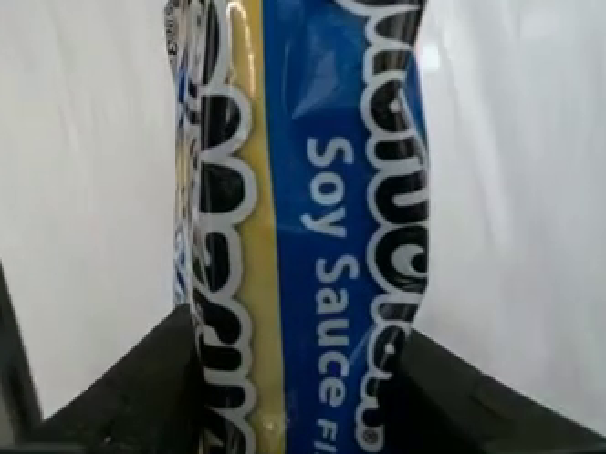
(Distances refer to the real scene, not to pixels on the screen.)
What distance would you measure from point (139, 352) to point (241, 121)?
0.036 meters

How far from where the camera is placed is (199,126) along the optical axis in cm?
6.8

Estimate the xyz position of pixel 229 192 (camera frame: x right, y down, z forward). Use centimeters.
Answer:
(-0.9, -0.4, 6.9)

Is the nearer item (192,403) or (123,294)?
(192,403)

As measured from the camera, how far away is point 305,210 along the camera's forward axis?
70 mm

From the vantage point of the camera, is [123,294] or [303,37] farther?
[123,294]

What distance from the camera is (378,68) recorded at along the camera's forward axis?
0.225ft

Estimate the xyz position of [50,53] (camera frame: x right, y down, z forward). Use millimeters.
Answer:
(-127, -88, 280)

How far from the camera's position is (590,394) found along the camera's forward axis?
0.919ft

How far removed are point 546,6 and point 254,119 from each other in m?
0.244

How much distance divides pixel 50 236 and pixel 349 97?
10.09 inches

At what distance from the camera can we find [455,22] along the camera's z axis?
10.72 inches

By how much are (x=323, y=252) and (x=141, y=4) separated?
24.7 centimetres

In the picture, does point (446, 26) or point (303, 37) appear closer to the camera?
point (303, 37)

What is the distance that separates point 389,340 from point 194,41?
4.4cm

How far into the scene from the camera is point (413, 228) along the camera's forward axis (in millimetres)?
73

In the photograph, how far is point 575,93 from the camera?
272mm

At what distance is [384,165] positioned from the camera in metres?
0.071

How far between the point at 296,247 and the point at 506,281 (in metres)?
0.227

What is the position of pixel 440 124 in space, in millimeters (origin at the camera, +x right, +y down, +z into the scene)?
(60, -46, 275)

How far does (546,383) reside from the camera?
28.1cm
